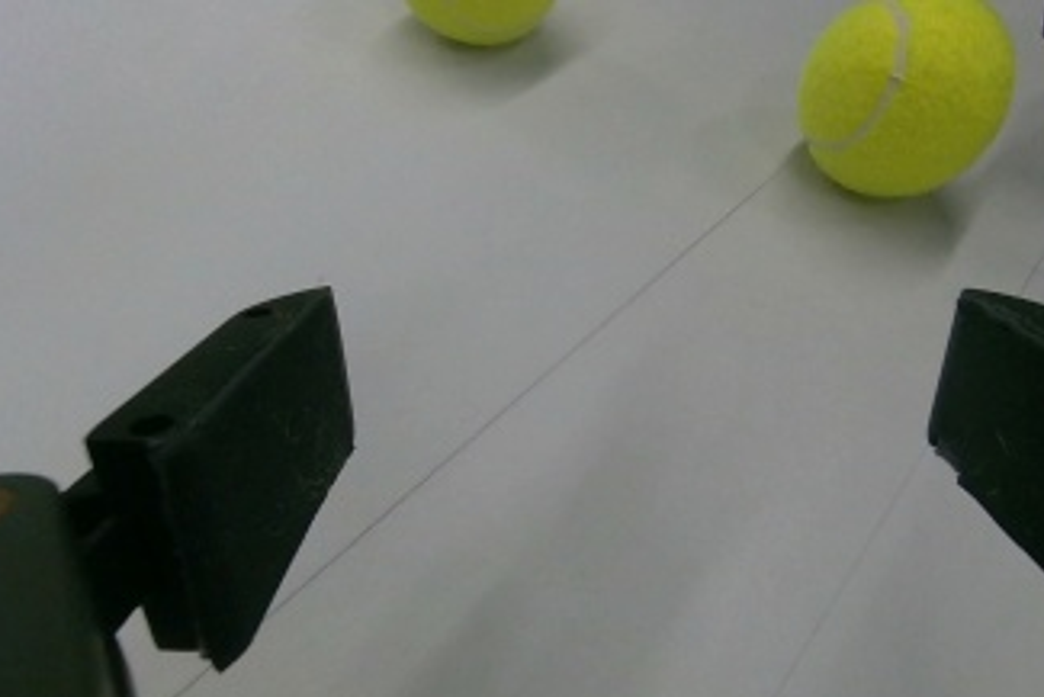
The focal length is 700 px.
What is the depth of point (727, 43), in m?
0.30
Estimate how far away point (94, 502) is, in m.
0.07
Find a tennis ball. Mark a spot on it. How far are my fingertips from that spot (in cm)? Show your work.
Where the fingertips would meet: pixel (628, 355), depth ≈ 10.8 cm
Tennis ball: pixel (907, 78), depth ≈ 20.5 cm
Ahead = object depth − fingertip depth = 20.5 − 10.8 = 9.7 cm
Right of the fingertips ≈ 8.7 cm
Down from the fingertips ≈ -8.6 cm
Distance = √(ahead² + right² + down²) = √(9.7² + 8.7² + (-8.6)²) = 15.6 cm
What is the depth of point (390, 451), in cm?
17.1
